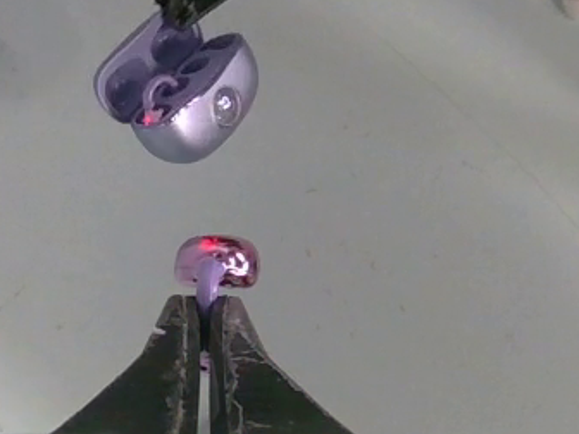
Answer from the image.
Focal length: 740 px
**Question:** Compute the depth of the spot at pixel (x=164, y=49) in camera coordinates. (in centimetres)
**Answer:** 30.7 centimetres.

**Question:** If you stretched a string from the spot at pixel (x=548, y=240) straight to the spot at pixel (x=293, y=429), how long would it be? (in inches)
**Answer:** 17.0 inches.

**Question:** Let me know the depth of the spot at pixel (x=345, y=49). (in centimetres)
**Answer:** 47.3 centimetres.

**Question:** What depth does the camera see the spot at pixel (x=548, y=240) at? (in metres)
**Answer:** 0.482 metres.

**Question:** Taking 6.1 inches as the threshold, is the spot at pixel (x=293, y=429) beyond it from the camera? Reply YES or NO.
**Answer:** NO.

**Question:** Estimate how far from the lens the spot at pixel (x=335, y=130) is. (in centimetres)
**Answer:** 45.1 centimetres.

